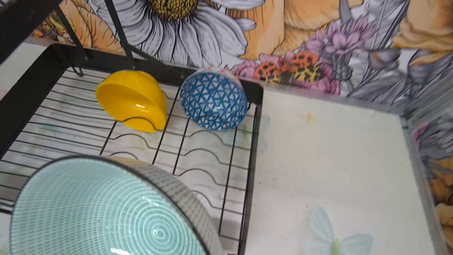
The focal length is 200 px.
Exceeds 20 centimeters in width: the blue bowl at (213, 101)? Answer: No.
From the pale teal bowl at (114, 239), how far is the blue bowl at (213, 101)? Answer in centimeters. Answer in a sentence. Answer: Going straight from the pale teal bowl at (114, 239) to the blue bowl at (213, 101) covers 23.0 centimeters.
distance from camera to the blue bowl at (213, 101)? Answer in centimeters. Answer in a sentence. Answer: In camera coordinates, the blue bowl at (213, 101) has a depth of 31.1 centimeters.
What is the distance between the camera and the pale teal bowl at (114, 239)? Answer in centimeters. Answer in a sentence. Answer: From the viewpoint of this photo, the pale teal bowl at (114, 239) is 13.2 centimeters away.
